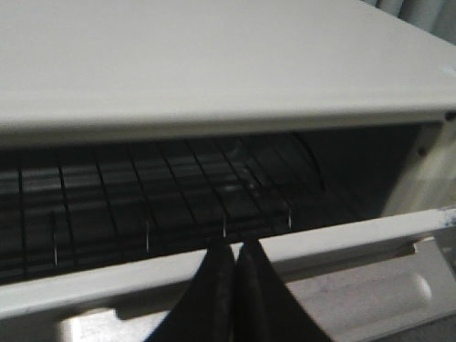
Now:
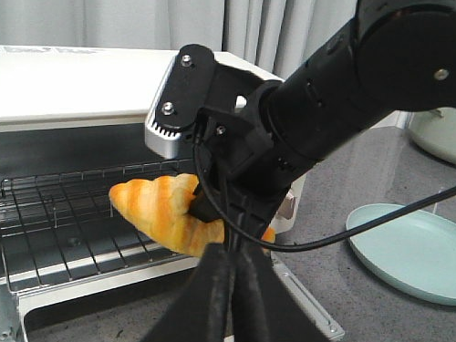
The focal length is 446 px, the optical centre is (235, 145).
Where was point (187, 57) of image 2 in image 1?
out of view
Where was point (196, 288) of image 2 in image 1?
on the gripper
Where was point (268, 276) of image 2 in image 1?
on the gripper
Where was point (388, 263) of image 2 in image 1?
out of view
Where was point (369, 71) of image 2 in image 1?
out of view
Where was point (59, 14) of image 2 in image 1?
out of view
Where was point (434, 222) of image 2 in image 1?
out of view
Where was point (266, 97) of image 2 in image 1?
out of view
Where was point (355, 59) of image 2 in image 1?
out of view
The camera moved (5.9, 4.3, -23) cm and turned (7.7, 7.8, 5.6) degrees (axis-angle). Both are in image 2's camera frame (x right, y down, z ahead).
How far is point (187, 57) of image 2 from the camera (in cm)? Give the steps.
Match in image 1: out of view, so can't triangulate
Depth ≈ 28.8 cm
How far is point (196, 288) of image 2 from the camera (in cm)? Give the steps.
Match in image 1: it moves with the camera, so can't triangulate
Depth ≈ 8.4 cm
